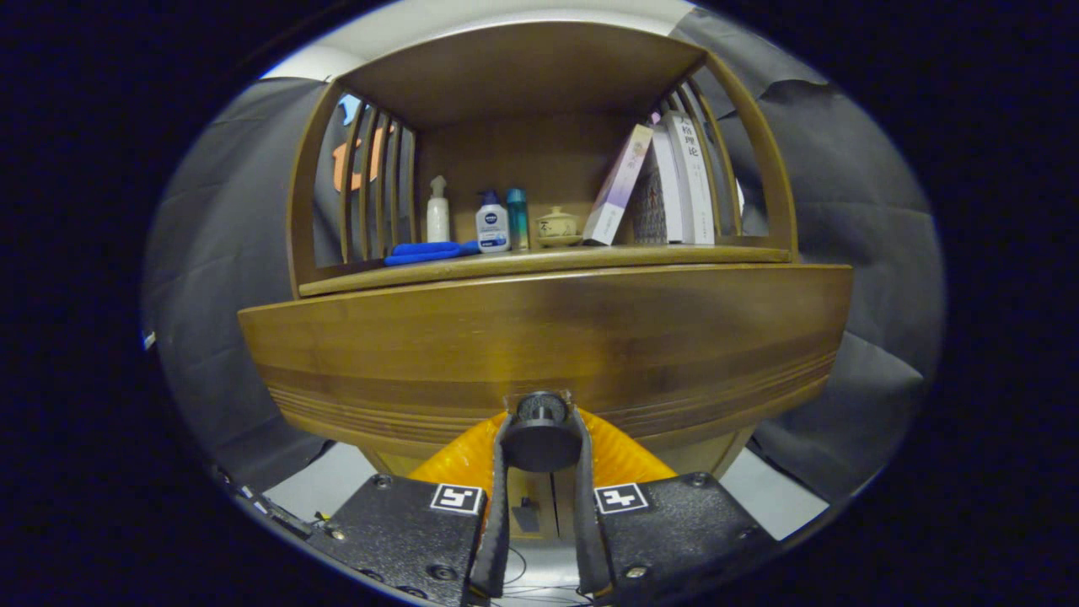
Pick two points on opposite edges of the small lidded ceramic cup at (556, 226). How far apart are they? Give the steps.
True span ≈ 7.1 cm
Endpoints: (536, 229), (578, 224)
Span in pixels = √((578 − 536)² + (229 − 224)²) = 42 px
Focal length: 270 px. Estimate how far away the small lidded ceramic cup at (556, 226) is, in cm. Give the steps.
Distance from the camera = focal length × true span / span in pixels = 270 × 7.1 / 42 = 45.6 cm
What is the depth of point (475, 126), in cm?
43.7
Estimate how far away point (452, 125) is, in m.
0.433
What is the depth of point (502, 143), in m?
0.453
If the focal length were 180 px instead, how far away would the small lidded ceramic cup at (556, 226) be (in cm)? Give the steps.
Distance from the camera = focal length × true span / span in pixels = 180 × 7.1 / 42 = 30.4 cm
